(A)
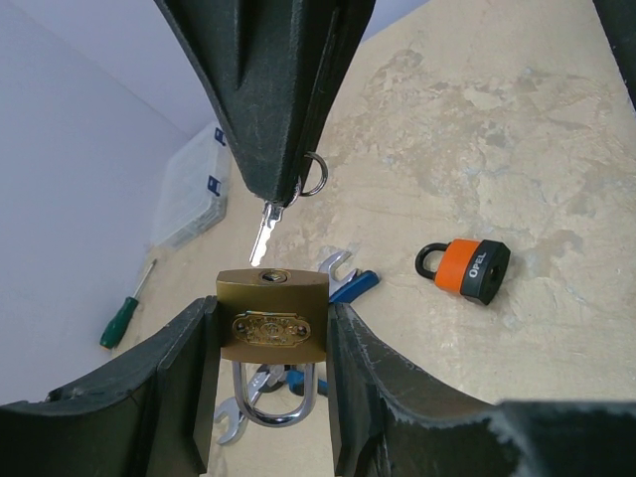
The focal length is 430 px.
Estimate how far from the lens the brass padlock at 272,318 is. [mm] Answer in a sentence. The distance between the lens and the brass padlock at 272,318 is 134mm.
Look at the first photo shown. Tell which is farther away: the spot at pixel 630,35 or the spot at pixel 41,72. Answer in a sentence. Out of the spot at pixel 630,35 and the spot at pixel 41,72, the one further from the camera is the spot at pixel 41,72.
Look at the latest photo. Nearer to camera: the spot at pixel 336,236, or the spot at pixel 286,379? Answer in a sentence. Measured from the camera, the closer of the spot at pixel 336,236 and the spot at pixel 286,379 is the spot at pixel 286,379.
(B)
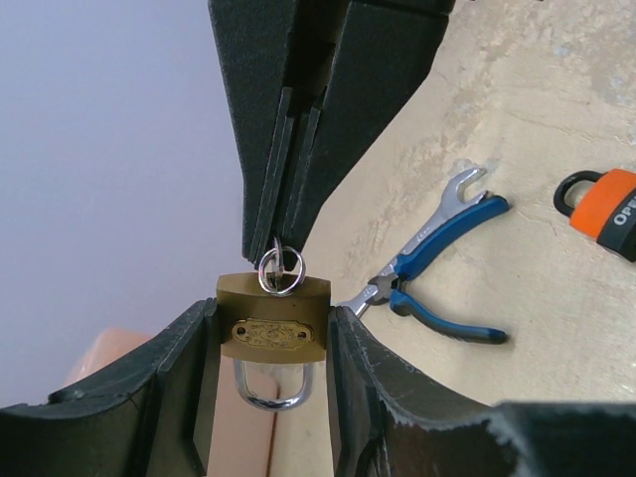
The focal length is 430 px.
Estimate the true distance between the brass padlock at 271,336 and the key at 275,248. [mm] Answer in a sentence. Taking depth into account, the brass padlock at 271,336 and the key at 275,248 are 28mm apart.
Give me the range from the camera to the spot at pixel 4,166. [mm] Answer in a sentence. As far as I can tell, the spot at pixel 4,166 is 583mm from the camera.
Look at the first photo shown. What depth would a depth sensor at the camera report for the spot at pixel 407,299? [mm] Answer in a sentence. The spot at pixel 407,299 has a depth from the camera of 363mm.
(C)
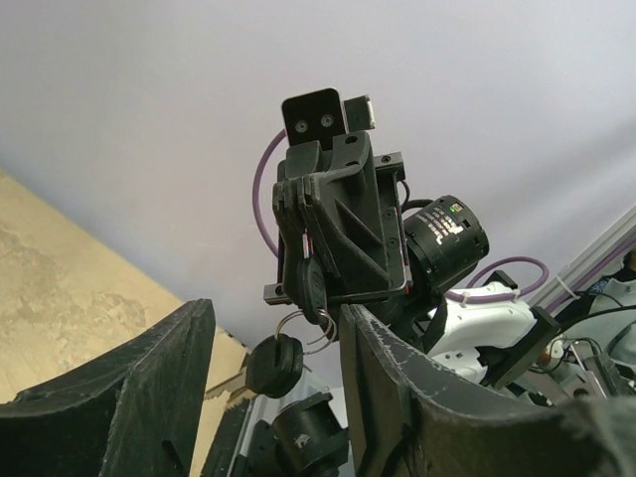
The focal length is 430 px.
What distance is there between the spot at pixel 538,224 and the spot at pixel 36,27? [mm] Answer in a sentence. The straight-line distance between the spot at pixel 538,224 and the spot at pixel 36,27 is 857mm.
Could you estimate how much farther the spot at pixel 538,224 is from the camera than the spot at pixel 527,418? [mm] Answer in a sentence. The depth offset of the spot at pixel 538,224 relative to the spot at pixel 527,418 is 655mm.
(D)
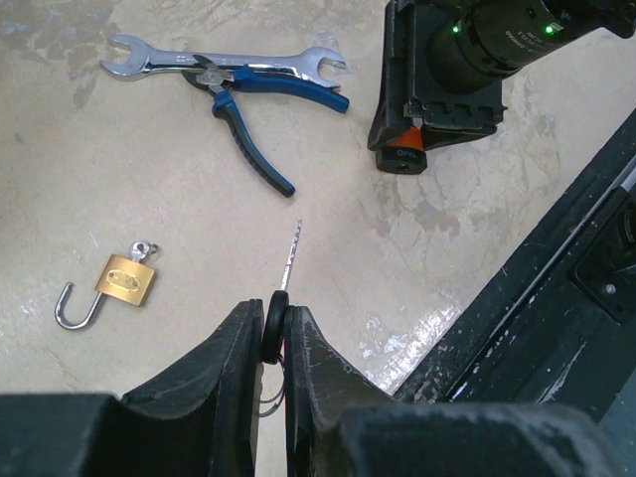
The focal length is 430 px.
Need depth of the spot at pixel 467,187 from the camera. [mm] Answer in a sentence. The spot at pixel 467,187 is at a depth of 426mm.
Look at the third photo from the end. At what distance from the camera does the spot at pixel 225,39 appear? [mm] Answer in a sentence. The spot at pixel 225,39 sits 100mm from the camera.
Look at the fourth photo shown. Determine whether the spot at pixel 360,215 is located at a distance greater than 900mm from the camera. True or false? false
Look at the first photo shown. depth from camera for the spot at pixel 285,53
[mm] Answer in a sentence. Measured from the camera, the spot at pixel 285,53 is 119mm away.
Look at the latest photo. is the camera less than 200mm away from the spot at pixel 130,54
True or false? false
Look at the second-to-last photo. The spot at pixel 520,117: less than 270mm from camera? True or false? false
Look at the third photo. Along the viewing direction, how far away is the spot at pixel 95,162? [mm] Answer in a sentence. The estimated depth of the spot at pixel 95,162 from the camera is 710mm.
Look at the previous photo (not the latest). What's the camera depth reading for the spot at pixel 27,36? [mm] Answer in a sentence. The spot at pixel 27,36 lies at roughly 657mm from the camera.
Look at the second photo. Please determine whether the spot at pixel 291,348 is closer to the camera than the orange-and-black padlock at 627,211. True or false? true
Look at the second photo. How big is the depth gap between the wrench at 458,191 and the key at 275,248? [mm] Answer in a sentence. From the camera, the wrench at 458,191 is more distant than the key at 275,248 by 251mm.
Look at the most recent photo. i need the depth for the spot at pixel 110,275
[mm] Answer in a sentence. The z-distance from the camera to the spot at pixel 110,275 is 321mm.
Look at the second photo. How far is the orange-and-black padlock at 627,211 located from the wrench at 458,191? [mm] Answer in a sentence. The segment joining the orange-and-black padlock at 627,211 and the wrench at 458,191 has a length of 155mm.
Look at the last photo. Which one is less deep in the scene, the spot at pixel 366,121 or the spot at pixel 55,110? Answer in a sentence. Checking the spot at pixel 366,121 against the spot at pixel 55,110, the one with less depth is the spot at pixel 55,110.
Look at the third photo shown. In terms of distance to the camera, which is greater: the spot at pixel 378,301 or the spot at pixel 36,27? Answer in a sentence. Of the two, the spot at pixel 378,301 and the spot at pixel 36,27, the farther is the spot at pixel 36,27.
